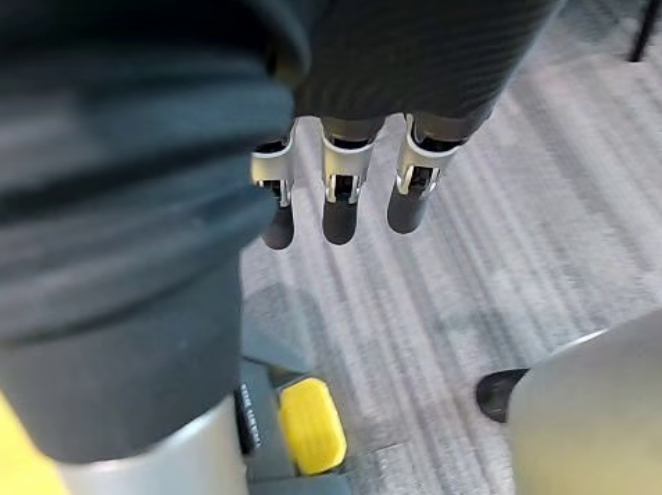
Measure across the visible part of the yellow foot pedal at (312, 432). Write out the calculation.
True span ~ 11.7 cm
Edge pixels: (296, 383), (326, 471)
Span in pixels = sqrt((326 - 296)**2 + (471 - 383)**2) = 93 px
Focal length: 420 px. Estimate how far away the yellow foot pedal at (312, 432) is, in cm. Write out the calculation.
Depth = focal length * true span / span in pixels = 420 * 11.7 / 93 = 52.8 cm
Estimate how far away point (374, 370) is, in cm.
60.1
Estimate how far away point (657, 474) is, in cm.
13.6
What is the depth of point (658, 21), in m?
0.619
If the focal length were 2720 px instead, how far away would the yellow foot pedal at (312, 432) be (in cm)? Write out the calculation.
Depth = focal length * true span / span in pixels = 2720 * 11.7 / 93 = 342.2 cm
